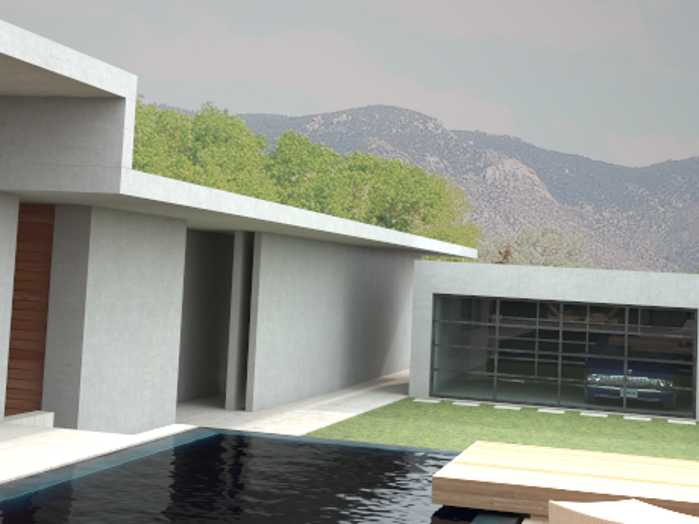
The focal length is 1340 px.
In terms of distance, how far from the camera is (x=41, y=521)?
28.7 feet

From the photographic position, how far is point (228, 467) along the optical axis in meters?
11.7

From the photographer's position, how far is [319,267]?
26.3 m

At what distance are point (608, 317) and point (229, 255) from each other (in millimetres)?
7635

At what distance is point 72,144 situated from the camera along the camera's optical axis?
1270cm

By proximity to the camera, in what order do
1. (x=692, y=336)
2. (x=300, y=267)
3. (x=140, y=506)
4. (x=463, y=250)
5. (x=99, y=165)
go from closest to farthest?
(x=140, y=506) → (x=99, y=165) → (x=300, y=267) → (x=692, y=336) → (x=463, y=250)

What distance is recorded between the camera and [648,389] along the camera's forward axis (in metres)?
27.0

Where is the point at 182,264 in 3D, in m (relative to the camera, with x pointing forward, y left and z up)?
(18.73, 2.34, -0.03)

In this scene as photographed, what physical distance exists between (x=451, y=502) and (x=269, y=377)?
1318cm

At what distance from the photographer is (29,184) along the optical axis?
12788mm

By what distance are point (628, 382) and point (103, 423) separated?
1367cm

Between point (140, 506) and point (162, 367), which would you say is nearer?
point (140, 506)

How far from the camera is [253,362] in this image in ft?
73.5

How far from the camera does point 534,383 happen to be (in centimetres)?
2748

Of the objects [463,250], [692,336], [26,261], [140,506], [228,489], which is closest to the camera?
[140,506]

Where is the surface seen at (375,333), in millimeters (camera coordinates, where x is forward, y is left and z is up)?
(31827, -575, -1660)

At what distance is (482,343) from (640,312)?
3135 mm

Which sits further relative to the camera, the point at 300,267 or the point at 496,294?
the point at 496,294

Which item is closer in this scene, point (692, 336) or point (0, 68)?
point (0, 68)

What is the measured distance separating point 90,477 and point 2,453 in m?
1.31

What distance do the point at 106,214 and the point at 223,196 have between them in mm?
1522

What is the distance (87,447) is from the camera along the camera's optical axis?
12.3m

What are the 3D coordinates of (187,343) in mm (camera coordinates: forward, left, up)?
(23475, 2842, -1411)
